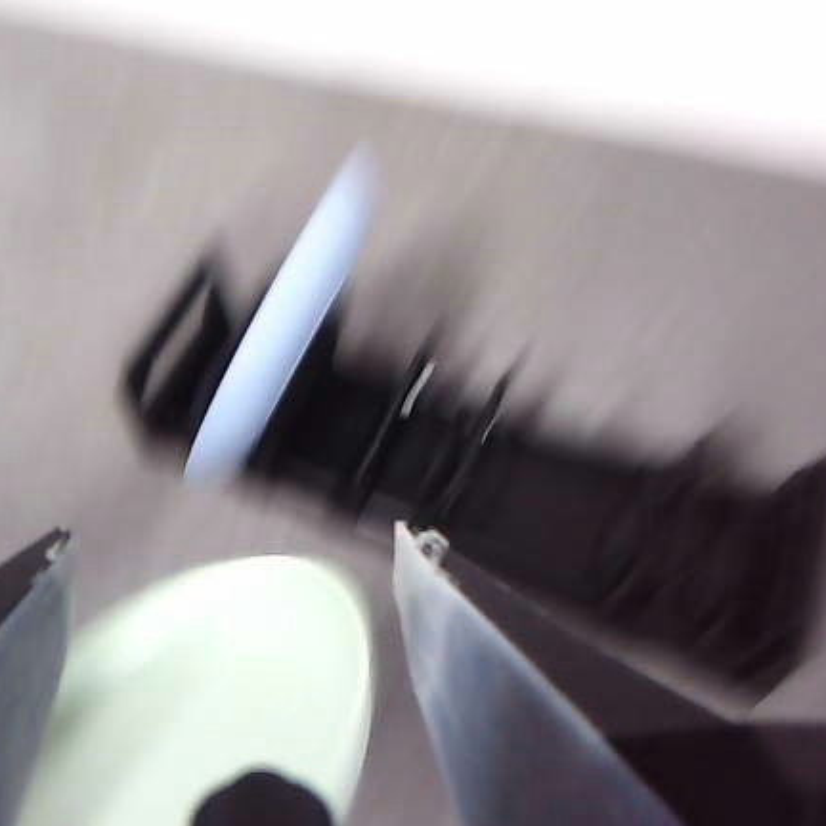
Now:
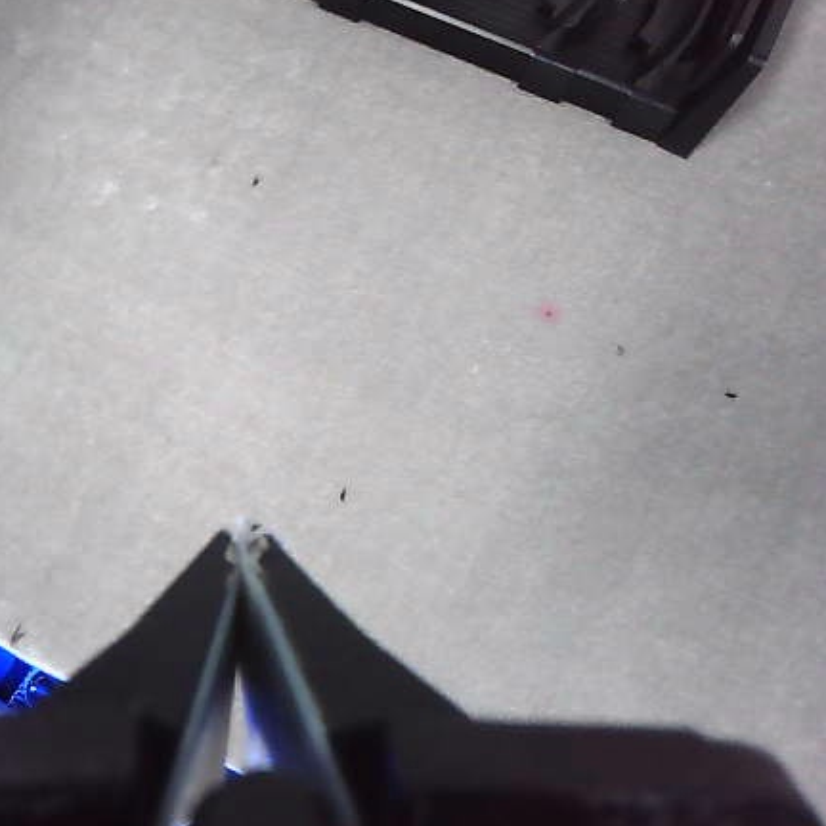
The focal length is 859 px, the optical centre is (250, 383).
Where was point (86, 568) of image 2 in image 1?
out of view
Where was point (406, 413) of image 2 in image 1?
out of view
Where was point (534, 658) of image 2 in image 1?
out of view
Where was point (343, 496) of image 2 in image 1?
out of view
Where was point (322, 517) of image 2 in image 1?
out of view
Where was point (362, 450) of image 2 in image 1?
out of view
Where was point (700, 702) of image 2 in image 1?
out of view
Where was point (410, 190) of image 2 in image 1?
hidden
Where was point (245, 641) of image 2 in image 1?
on the gripper
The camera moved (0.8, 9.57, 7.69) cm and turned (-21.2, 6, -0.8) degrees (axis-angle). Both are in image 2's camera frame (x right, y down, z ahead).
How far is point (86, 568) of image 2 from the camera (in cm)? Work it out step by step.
In image 1: out of view, so can't triangulate
Depth ≈ 40.1 cm
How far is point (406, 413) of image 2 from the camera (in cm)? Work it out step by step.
In image 1: out of view, so can't triangulate
Depth ≈ 41.1 cm
